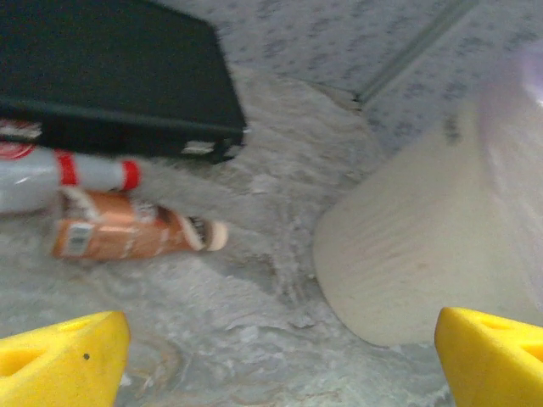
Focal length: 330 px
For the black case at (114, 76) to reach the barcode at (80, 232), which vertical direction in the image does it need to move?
Down.

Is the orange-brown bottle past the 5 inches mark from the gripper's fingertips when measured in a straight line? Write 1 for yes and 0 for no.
1

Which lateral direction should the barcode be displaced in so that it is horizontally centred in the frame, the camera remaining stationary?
Right.

